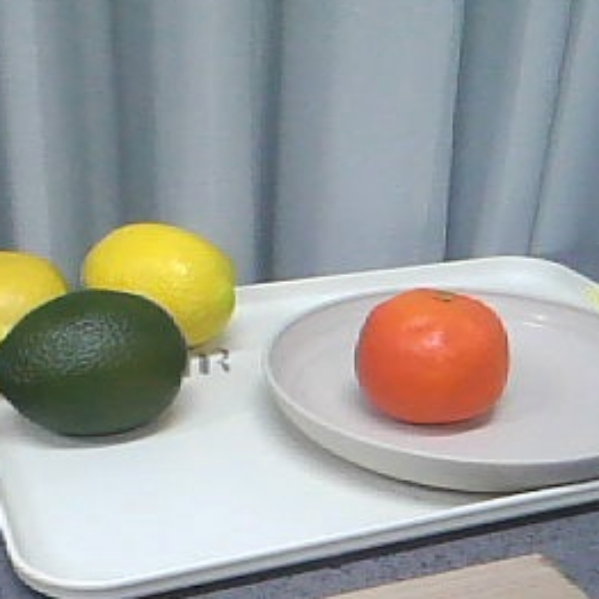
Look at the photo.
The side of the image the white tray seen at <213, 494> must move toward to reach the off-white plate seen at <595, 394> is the right.
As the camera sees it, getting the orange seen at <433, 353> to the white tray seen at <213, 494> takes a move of 9.4 centimetres to the left, 6.1 centimetres down and 1.9 centimetres back.
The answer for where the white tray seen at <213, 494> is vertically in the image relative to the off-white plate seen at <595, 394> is down.
